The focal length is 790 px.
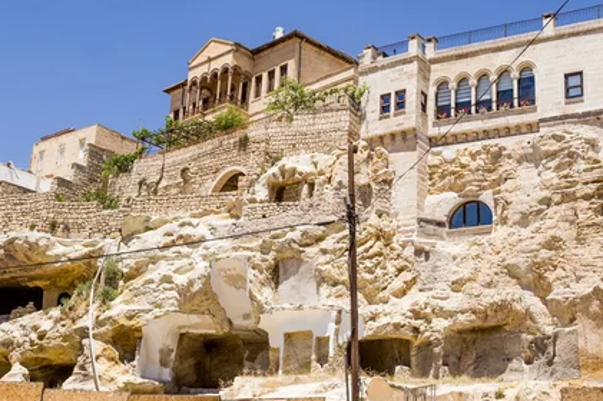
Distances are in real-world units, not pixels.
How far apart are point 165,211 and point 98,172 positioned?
14.9 m

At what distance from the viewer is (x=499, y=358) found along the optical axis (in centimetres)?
2821

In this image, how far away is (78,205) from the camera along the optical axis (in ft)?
131

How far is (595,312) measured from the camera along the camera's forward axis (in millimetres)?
27026

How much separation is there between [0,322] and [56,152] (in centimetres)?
2327

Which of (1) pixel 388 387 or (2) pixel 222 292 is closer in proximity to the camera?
(1) pixel 388 387

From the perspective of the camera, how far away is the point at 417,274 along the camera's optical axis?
30534 millimetres

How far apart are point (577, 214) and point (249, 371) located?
45.6 ft

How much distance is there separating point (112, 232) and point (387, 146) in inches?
538

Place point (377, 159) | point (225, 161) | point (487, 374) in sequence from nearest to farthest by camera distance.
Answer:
point (487, 374), point (377, 159), point (225, 161)

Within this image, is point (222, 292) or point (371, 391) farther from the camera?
point (222, 292)

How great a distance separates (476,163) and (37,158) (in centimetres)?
3672

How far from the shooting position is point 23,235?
36988 mm

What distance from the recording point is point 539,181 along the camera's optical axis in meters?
30.8

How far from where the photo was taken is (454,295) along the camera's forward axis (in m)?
29.1

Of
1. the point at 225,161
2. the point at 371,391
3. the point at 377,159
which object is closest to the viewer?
the point at 371,391

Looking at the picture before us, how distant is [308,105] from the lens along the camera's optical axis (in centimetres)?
3919

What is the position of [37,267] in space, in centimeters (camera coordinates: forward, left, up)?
(3689, 1206, -305)

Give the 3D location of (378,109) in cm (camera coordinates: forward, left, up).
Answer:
(3656, -359, 422)

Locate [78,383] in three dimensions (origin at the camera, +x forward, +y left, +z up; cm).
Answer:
(2980, 826, -675)

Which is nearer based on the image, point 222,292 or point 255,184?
point 222,292

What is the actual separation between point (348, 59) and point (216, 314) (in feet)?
75.3

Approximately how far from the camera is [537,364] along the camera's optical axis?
27.4 m
